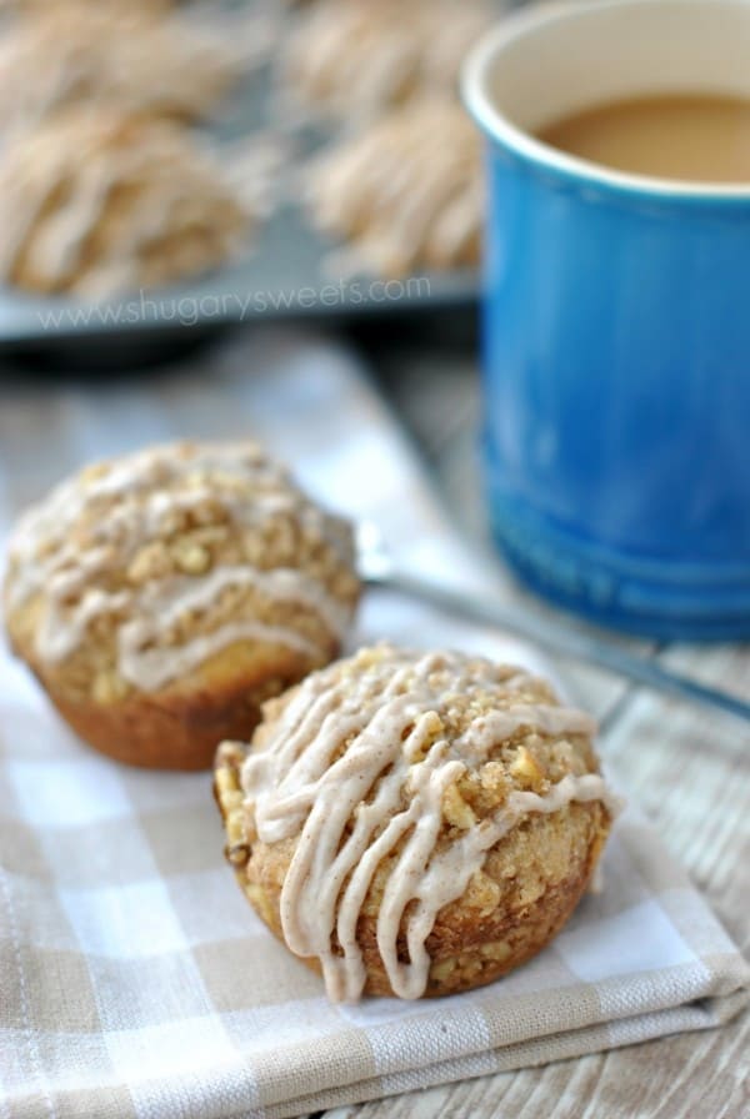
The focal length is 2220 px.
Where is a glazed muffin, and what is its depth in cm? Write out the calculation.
Location: (414, 818)
Edge pixels: (226, 837), (613, 799)
Apparent size = √((613 - 226)² + (837 - 799)²) = 389 px
Physical size ≈ 7.3 cm
Distance = focal length · physical size / apparent size = 2220 · 7.3 / 389 = 41.7 cm
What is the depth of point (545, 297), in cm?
51.5
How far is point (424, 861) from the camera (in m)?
0.408
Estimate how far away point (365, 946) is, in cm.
41.4
